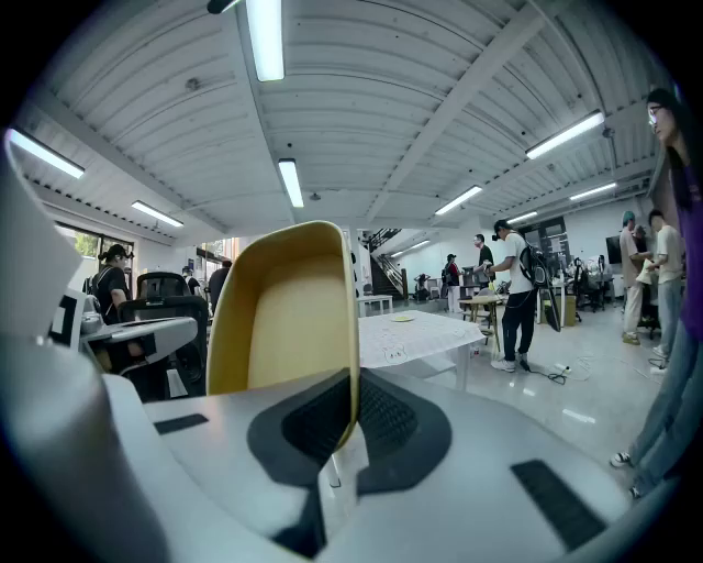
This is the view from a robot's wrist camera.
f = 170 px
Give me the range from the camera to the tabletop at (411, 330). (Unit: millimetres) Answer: 759
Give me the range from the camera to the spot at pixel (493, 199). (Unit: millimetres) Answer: 3351
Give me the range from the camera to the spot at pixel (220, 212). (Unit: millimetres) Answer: 2981
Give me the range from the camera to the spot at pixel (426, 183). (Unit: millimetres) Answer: 2945
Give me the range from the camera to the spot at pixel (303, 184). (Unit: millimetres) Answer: 2711
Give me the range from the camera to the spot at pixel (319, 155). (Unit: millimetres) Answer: 2052
